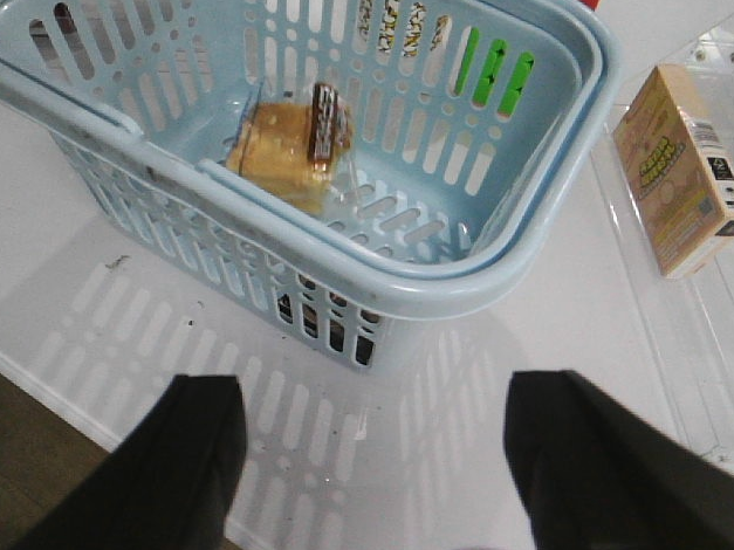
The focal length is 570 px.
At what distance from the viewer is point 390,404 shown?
393 mm

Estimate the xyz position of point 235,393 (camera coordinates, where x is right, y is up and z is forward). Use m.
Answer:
(-0.024, -0.021, 0.104)

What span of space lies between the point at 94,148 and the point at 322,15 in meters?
0.21

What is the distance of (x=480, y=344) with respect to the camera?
0.42 m

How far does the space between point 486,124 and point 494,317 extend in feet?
0.46

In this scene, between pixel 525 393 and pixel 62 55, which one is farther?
pixel 62 55

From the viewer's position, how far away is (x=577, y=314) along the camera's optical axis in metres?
0.44

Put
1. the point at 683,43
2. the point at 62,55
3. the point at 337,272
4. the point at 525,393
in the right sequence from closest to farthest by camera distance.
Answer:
1. the point at 525,393
2. the point at 337,272
3. the point at 62,55
4. the point at 683,43

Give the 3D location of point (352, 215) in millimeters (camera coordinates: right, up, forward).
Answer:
(-11, 47, 459)

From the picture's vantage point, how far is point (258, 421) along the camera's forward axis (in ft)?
1.24

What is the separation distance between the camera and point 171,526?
2.88 inches

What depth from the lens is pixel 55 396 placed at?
37.3cm

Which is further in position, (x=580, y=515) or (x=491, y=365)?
(x=491, y=365)

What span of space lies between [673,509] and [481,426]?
1.090ft

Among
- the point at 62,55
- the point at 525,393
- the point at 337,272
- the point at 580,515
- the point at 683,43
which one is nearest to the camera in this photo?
the point at 580,515

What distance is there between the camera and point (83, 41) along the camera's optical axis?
35.2 cm

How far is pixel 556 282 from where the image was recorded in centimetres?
45.6

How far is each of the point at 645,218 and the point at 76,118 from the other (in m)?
0.42

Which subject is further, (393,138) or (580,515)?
(393,138)

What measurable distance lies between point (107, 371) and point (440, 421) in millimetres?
224

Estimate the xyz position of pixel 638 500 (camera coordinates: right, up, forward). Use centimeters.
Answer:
(3.6, -3.0, 7.8)

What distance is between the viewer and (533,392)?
0.10 m

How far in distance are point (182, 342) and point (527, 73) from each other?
29.0 centimetres
